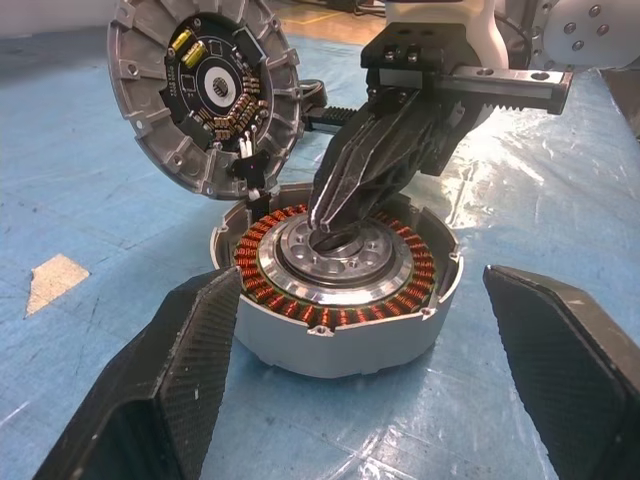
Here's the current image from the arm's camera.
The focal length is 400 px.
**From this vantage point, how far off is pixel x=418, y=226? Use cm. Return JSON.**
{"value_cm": 17.6}

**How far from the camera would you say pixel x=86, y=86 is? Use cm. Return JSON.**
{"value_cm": 39.7}

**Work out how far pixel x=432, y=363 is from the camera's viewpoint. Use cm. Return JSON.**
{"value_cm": 15.2}

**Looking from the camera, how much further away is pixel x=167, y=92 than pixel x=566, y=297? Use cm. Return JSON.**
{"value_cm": 7.1}

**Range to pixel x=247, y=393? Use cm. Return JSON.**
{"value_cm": 13.7}

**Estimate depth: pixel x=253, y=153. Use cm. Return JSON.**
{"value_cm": 17.6}

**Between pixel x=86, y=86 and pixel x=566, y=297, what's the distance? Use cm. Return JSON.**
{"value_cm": 46.3}

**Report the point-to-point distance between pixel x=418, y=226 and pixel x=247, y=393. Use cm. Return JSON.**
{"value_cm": 9.9}

